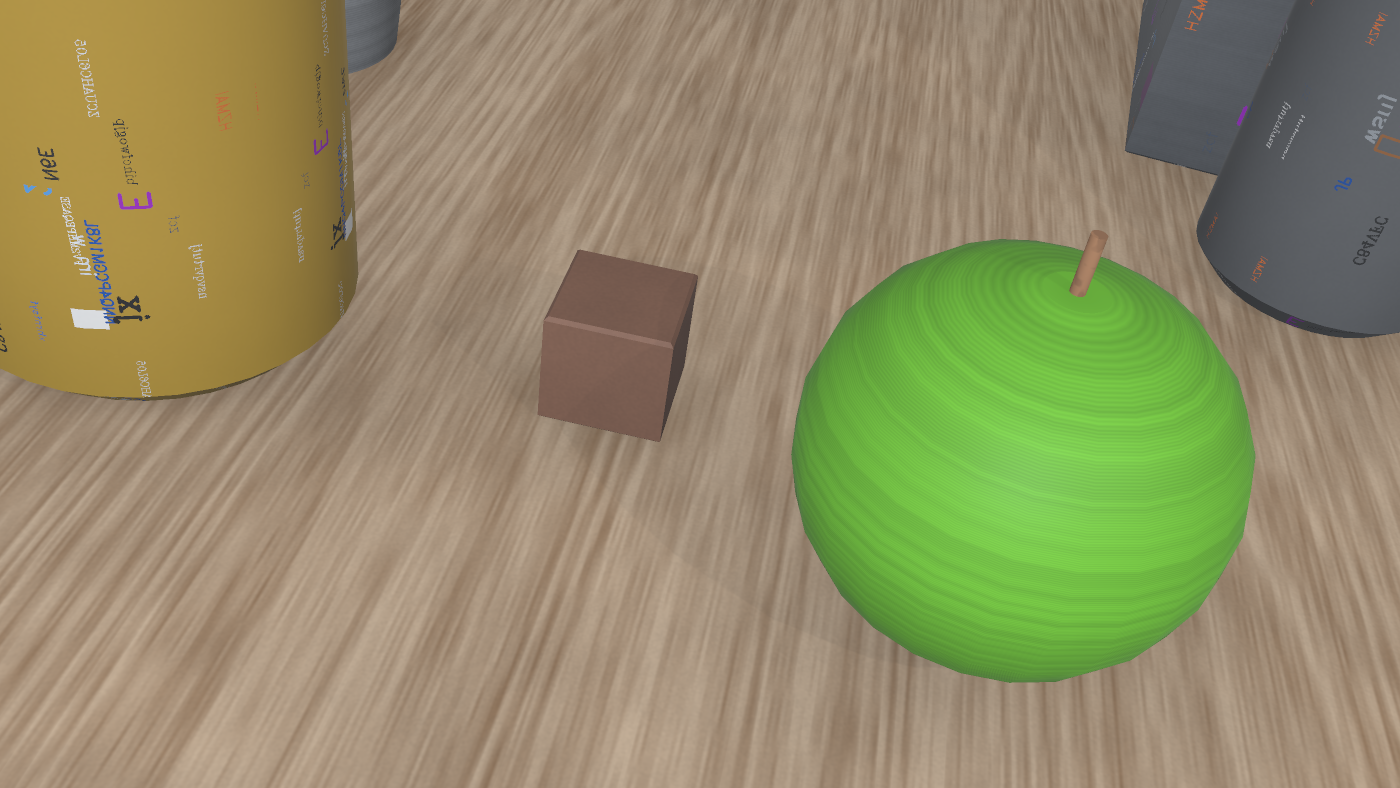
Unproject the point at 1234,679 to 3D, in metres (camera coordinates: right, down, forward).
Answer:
(0.094, 0.050, 0.229)

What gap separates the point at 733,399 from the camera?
0.886 ft

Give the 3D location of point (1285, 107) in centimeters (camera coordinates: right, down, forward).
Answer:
(13.3, -6.5, 29.6)

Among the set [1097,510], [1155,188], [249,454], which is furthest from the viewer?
[1155,188]

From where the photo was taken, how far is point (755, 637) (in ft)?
0.730

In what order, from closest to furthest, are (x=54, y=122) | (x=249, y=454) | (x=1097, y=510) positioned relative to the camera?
(x=1097, y=510)
(x=54, y=122)
(x=249, y=454)

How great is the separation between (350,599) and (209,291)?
6.1 centimetres

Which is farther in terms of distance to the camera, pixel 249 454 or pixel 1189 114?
pixel 1189 114

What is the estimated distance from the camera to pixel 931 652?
0.202 m

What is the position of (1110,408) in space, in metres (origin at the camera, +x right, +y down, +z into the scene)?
(0.057, 0.002, 0.181)

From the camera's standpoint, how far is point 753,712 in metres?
0.211

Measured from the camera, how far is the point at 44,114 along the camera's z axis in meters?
0.202

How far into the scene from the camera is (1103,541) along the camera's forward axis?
7.11 inches

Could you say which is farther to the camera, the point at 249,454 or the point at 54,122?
the point at 249,454

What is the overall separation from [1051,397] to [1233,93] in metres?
0.218

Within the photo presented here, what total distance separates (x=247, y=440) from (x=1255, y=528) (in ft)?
0.645

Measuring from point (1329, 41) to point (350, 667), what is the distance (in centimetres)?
23.8

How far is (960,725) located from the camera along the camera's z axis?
214 mm

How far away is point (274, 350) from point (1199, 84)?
257mm

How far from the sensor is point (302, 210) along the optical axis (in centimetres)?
23.7

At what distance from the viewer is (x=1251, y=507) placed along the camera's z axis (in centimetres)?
26.5

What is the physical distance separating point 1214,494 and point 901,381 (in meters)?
0.047
